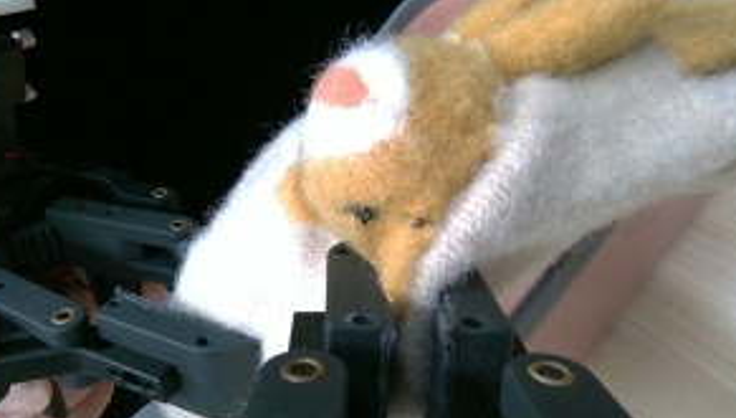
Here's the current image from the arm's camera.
Question: Can you tell how much farther the camera is from point (46, 196) than from point (342, 305)? Answer in centimeters. Digits only.
Answer: 9.2

Question: Can you tell how much farther the camera is from point (77, 168) than from point (668, 26)? Answer in centimeters. Digits only.
Answer: 8.4

Question: Can you tell how much farther the camera is from point (663, 376) than from the glove at (613, 115)? Answer in centimeters. Digits only.
Answer: 14.9

Question: Can you tell how much farther the camera is from point (676, 340) than from point (671, 163)? Answer in centimeters. Digits only.
Answer: 15.5

Question: What is the distance between the glove at (613, 115) and point (663, 376), measured point to point? Answer in centimeters. Digits only.
Answer: 19.6

